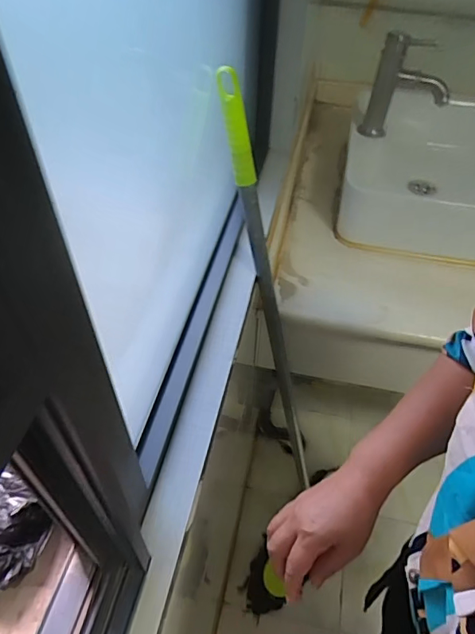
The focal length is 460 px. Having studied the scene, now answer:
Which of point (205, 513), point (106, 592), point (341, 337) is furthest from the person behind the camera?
point (205, 513)

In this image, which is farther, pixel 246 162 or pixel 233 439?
pixel 233 439

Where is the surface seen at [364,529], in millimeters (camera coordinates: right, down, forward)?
(127, 212, 458)

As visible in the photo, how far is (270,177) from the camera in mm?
1055

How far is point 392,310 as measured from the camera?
832 mm

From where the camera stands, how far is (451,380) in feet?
1.476

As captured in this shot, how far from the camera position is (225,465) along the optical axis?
4.657ft

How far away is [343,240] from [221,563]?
2.989 feet

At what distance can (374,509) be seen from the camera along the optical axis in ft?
1.499

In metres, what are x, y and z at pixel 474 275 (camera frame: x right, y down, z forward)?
(0.456, -0.079, 0.881)

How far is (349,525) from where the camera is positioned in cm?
45.1

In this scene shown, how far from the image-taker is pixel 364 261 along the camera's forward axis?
0.913m

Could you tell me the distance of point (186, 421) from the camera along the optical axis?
0.554m

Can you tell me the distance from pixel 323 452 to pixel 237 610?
0.552 meters

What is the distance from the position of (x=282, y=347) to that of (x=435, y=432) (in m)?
0.448

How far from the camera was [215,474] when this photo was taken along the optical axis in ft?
4.558

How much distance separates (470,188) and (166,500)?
1269 millimetres

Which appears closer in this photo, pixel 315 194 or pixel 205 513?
pixel 315 194

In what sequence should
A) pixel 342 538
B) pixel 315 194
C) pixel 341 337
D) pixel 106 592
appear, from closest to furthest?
pixel 106 592, pixel 342 538, pixel 341 337, pixel 315 194

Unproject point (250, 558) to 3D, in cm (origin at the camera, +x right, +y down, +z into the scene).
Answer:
(3.7, 66.7, 126.4)

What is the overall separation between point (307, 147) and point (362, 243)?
0.411m

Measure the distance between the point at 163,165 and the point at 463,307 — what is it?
22.69 inches

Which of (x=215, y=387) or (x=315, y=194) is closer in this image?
(x=215, y=387)
